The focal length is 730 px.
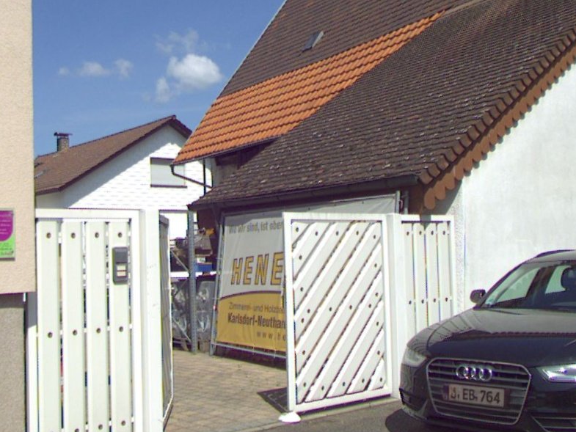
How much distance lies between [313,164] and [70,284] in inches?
203

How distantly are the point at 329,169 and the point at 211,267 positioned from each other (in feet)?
8.57

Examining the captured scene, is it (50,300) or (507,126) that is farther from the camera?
(507,126)

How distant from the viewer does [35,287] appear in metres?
4.86

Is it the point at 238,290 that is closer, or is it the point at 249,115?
the point at 238,290

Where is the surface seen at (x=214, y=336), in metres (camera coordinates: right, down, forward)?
(-1.06, 1.64, 10.22)

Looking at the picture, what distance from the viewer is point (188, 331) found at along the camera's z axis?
10.9 meters

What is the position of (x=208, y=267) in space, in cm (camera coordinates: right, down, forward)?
(-121, 74, 1077)

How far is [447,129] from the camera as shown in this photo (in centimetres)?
842

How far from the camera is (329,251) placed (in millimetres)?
6860

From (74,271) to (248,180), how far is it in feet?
18.5

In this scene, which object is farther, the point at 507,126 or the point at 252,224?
the point at 252,224

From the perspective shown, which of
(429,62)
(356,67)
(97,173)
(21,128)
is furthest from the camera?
(97,173)

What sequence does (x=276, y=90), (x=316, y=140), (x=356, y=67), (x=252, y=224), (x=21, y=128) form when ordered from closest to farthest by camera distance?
(x=21, y=128)
(x=252, y=224)
(x=316, y=140)
(x=356, y=67)
(x=276, y=90)

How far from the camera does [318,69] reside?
1855 cm

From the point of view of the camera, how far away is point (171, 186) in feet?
106

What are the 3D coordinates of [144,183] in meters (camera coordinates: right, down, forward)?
(-6.29, -1.37, 31.36)

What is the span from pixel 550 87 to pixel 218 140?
11782mm

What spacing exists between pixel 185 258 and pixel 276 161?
1.95 metres

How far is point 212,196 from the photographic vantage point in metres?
10.8

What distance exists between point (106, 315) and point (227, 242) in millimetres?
5097

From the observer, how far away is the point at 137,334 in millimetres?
11686

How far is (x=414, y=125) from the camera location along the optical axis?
9231mm
